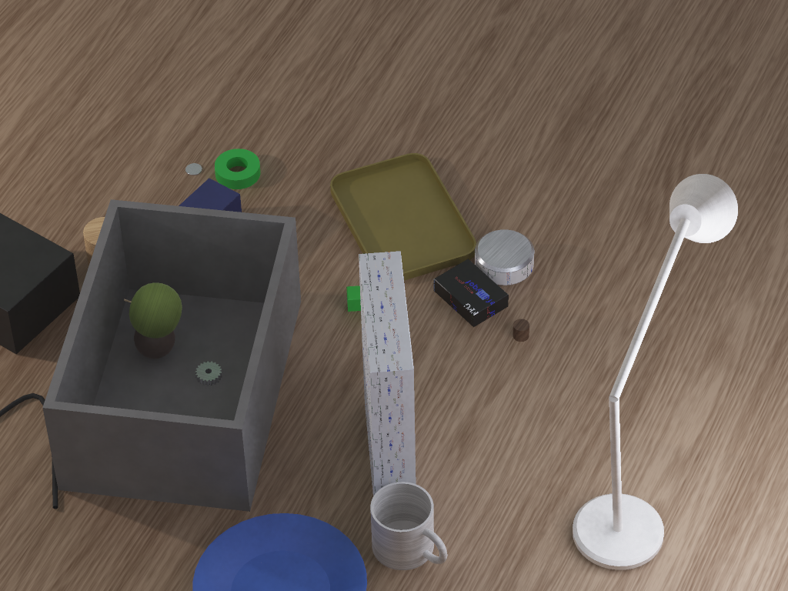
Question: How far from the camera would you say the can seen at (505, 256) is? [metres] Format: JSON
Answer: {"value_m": 3.48}

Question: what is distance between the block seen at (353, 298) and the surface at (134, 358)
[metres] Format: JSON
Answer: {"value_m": 0.32}

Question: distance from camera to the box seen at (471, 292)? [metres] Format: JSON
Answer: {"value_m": 3.45}

